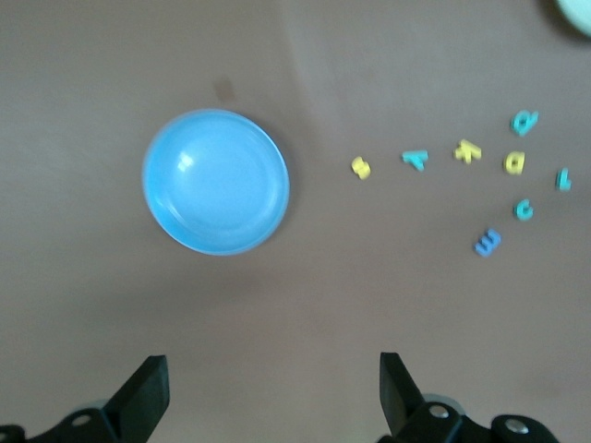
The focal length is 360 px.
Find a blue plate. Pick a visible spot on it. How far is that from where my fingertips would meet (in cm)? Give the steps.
Where the fingertips would meet: at (275, 360), depth ≈ 16.4 cm
Blue plate: at (216, 179), depth ≈ 51.1 cm
Forward = object depth - fingertip depth = 51.1 - 16.4 = 34.7 cm
Right of the fingertips ≈ -10.6 cm
Down from the fingertips ≈ -12.8 cm
Total distance = √(forward² + right² + down²) = √(34.7² + (-10.6)² + (-12.8)²) = 38.5 cm
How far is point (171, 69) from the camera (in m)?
0.482
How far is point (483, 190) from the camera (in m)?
0.517
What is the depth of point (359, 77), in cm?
48.3
